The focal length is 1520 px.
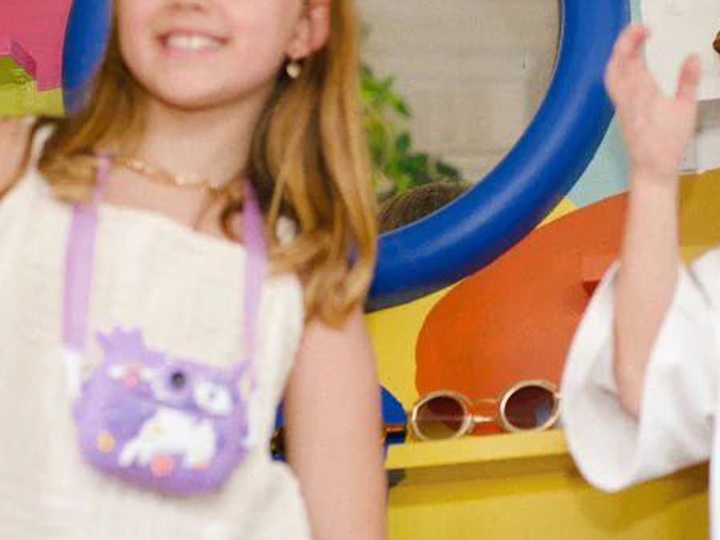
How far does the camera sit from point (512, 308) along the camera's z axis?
2.06m

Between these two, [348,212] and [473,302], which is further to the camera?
[473,302]

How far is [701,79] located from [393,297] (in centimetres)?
51

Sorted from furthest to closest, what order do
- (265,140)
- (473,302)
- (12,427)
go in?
(473,302) > (265,140) > (12,427)

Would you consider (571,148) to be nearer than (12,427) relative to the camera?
No

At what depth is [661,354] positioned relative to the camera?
162 cm

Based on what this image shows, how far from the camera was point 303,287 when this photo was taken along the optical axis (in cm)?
167

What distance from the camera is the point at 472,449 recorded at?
1858 millimetres

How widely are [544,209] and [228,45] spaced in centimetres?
57

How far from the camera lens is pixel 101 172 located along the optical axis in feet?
5.34

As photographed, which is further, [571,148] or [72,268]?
[571,148]

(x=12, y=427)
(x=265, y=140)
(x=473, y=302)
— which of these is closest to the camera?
(x=12, y=427)

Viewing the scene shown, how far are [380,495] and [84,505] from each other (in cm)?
33

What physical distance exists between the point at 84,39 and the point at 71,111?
20 centimetres

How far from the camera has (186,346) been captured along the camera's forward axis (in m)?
1.56

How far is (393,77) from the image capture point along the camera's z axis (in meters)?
2.15

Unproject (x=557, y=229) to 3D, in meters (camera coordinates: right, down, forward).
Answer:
(0.27, -0.05, 2.07)

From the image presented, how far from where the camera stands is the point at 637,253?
5.38 ft

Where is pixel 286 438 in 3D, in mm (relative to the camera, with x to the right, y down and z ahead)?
(-79, 183, 1691)

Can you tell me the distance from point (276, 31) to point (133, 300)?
0.35m

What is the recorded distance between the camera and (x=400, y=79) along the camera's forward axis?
2.14m

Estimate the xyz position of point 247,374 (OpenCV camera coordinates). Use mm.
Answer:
(-113, 105, 1575)

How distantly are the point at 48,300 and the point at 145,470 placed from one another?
214 millimetres
